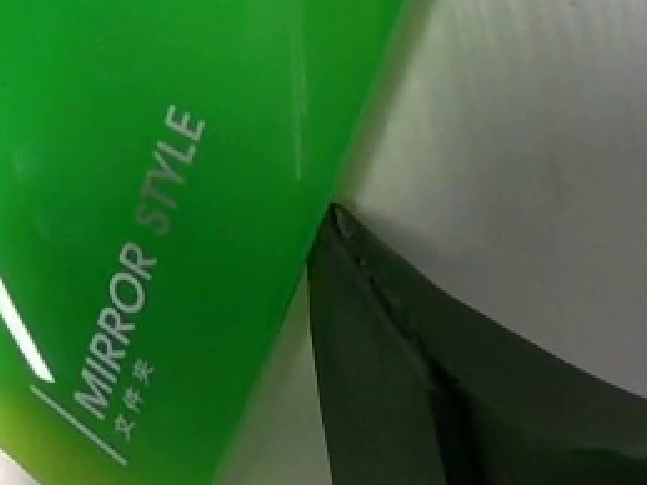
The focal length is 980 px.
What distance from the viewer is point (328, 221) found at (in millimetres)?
142

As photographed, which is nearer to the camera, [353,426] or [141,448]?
[353,426]

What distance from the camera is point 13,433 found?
0.600 feet

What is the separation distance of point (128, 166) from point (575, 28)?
73 millimetres

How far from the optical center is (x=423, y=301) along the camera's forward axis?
0.356ft

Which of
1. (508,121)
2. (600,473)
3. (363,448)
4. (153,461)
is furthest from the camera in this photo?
(153,461)

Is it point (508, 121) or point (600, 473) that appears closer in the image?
point (600, 473)

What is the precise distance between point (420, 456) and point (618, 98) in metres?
0.07

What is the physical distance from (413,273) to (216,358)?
0.05m

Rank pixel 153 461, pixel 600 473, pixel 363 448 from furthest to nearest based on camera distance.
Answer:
pixel 153 461 → pixel 363 448 → pixel 600 473

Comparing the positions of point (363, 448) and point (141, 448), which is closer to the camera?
point (363, 448)

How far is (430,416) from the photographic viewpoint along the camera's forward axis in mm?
84

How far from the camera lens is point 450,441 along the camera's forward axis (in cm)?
7.9

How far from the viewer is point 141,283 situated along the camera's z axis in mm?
164

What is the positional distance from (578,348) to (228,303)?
0.05m

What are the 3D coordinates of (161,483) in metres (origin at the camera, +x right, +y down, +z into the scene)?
(-0.028, 0.041, 0.171)

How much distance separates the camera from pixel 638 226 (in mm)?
135

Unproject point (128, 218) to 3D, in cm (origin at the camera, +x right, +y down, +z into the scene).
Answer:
(-3.3, -0.4, 16.2)

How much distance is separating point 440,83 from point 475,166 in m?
0.01

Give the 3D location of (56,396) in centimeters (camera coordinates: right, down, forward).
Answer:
(-4.8, 2.8, 17.6)

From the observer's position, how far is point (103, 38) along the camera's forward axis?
6.18 inches

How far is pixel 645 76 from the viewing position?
0.13 metres
